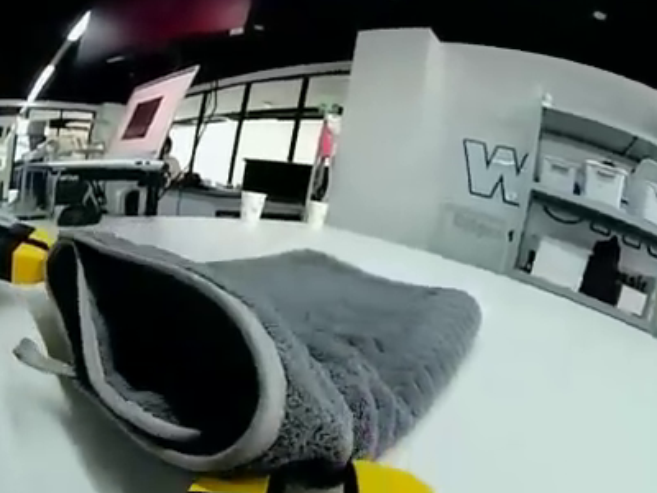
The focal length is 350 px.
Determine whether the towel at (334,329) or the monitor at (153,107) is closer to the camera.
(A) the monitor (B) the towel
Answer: (B) the towel
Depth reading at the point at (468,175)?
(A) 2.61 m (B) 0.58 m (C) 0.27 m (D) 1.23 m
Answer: (A) 2.61 m
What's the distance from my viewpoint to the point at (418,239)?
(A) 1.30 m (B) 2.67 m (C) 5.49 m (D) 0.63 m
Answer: (B) 2.67 m
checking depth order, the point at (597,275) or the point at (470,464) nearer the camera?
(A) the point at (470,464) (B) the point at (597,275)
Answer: (A) the point at (470,464)
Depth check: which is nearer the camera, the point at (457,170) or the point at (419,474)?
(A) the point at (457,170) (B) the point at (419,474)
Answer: (B) the point at (419,474)
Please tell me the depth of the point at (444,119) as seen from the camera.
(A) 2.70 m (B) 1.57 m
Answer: (A) 2.70 m
